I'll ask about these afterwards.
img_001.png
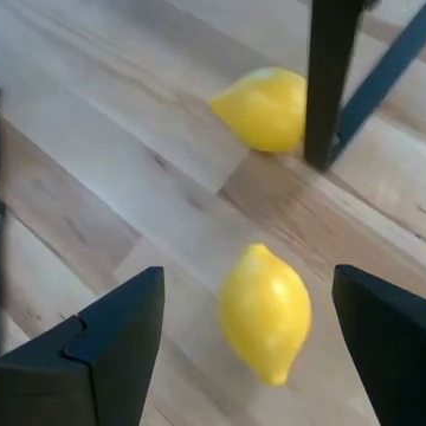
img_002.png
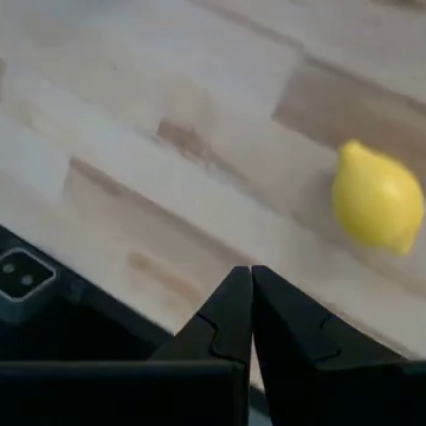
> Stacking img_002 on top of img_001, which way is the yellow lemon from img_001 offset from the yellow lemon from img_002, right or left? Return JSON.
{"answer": "left"}
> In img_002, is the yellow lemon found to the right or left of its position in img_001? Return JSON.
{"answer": "right"}
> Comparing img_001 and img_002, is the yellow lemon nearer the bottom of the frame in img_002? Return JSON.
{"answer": "no"}
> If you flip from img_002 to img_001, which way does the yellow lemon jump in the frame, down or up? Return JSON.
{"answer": "down"}
